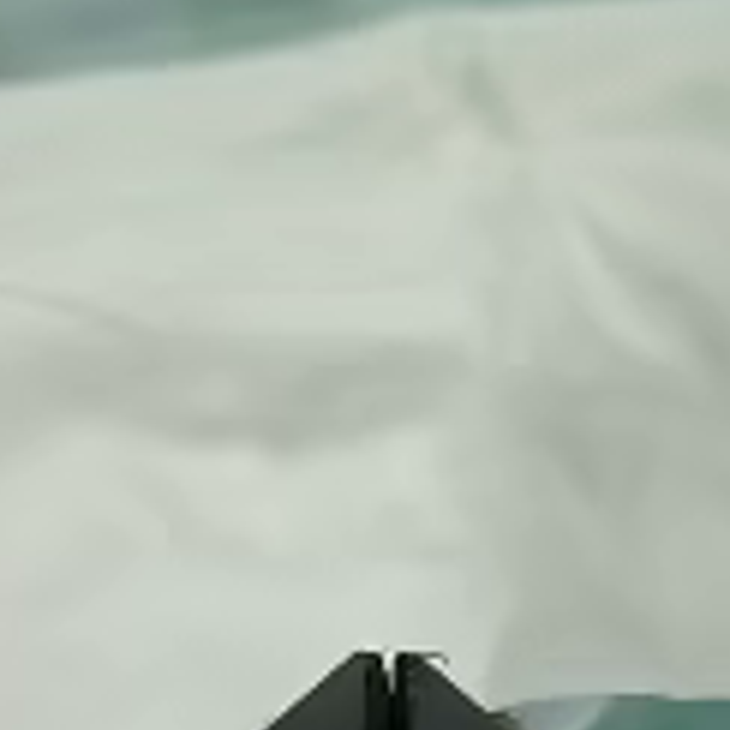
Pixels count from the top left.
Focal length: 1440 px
### Depth of the surface at (421,445) from the viewer? Report lengths in m.
roughly 0.361 meters

### How far is the surface at (224,571) from where the picture was taken? Report lengths in m.
roughly 0.319 meters

### Between the surface at (415,62) and the surface at (56,577), which is further from where the shot was taken?
the surface at (415,62)

### Estimate, in the real 3D scene, the distance from the surface at (74,475) to the surface at (415,62). Report lengths in m.
roughly 0.127 meters

### How far do you reckon the surface at (224,571) is from the surface at (421,445)? Report lengths in m.
roughly 0.067 meters

### Could you check which is nearer to the camera, the surface at (373,385) or the surface at (74,475)?
the surface at (74,475)

### What's the z-distance of the surface at (218,362) from the camera? Report lengths in m.
roughly 0.310 meters

